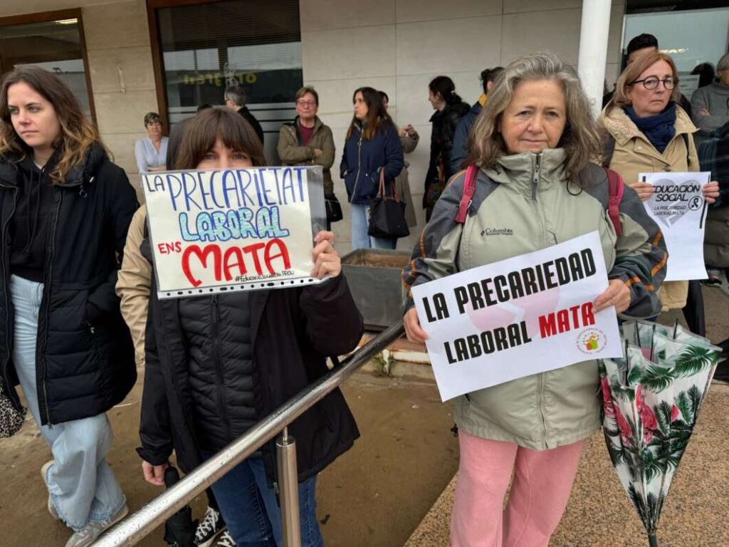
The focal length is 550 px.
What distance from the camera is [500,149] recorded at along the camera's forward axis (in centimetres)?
166

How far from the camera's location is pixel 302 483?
176 centimetres

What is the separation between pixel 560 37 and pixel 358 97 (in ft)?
7.40

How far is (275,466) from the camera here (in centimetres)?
164

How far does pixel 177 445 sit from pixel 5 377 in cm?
107

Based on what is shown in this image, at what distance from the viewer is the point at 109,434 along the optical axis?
2506 millimetres

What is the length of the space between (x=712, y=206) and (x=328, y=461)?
2.67 m

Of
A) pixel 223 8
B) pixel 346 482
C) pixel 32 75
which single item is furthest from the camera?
pixel 223 8

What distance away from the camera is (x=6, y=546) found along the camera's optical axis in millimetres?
2795

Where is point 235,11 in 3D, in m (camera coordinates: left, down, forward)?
(1.62, -3.32, 7.01)

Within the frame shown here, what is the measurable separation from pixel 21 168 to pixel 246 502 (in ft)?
5.08

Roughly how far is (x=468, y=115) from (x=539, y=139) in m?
3.03

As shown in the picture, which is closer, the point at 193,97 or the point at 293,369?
the point at 293,369

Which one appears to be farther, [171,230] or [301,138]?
[301,138]

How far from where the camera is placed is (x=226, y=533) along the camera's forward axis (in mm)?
2543

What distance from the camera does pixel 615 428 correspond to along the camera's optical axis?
1.62 meters

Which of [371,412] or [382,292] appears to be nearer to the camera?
[371,412]

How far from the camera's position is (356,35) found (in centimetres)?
641

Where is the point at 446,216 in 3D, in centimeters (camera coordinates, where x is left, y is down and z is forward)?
(-24, -17, 164)

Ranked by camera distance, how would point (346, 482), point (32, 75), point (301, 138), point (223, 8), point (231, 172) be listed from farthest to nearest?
1. point (223, 8)
2. point (301, 138)
3. point (346, 482)
4. point (32, 75)
5. point (231, 172)

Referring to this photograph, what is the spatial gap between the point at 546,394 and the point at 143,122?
743 centimetres

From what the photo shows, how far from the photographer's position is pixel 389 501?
293cm

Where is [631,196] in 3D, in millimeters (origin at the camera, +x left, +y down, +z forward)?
(-814, -235, 1688)
